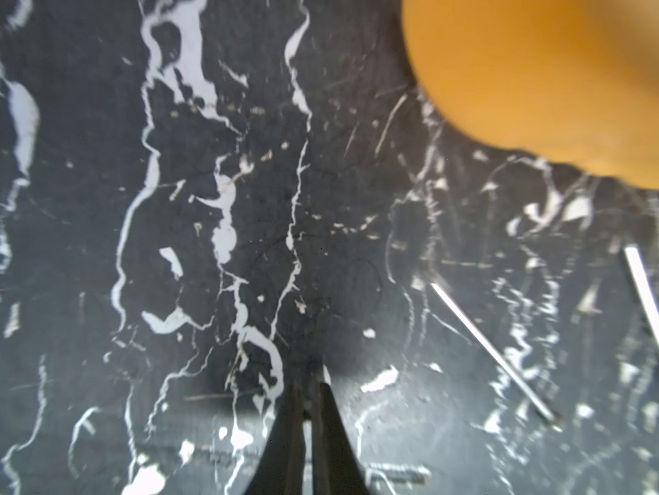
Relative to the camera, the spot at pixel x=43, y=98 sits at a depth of 82 mm.
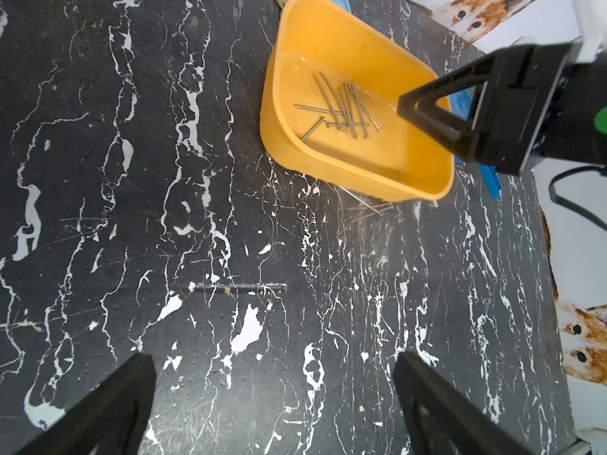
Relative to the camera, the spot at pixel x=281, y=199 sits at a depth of 272 mm.
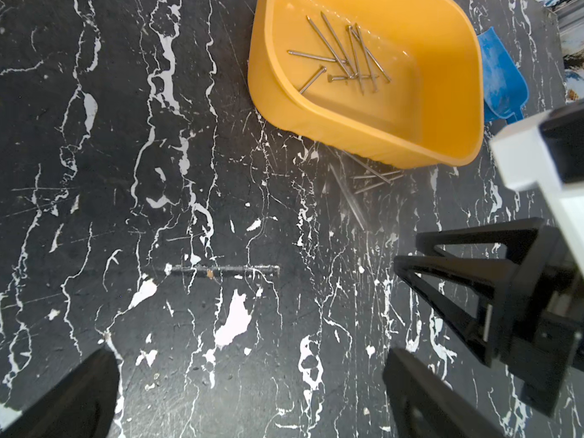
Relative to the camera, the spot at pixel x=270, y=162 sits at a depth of 252 mm.
